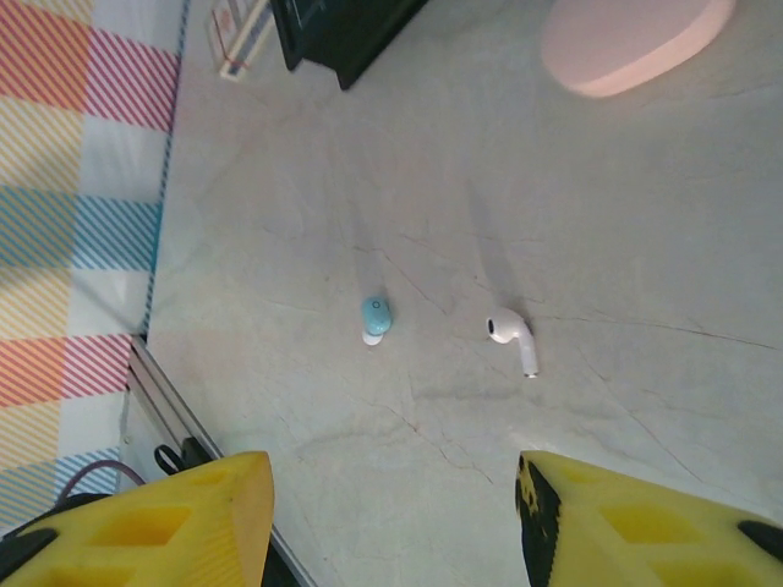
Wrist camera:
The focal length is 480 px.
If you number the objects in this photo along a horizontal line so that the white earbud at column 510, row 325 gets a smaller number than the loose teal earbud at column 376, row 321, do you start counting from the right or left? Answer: right
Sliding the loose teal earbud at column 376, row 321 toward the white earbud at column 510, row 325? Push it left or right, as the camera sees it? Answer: right
